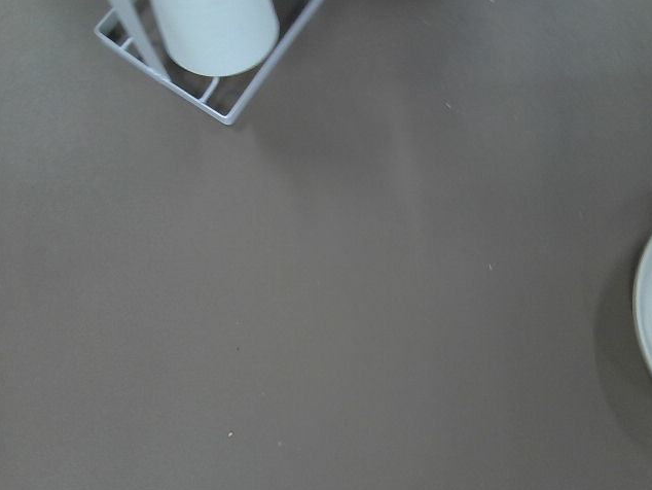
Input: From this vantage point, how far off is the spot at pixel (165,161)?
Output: 39.7 centimetres
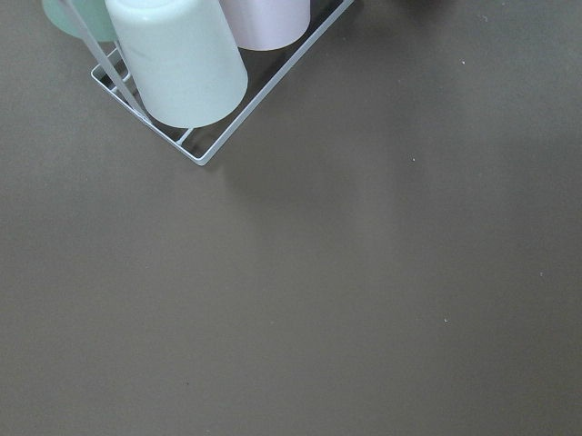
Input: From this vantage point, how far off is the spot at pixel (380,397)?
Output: 33.8 centimetres
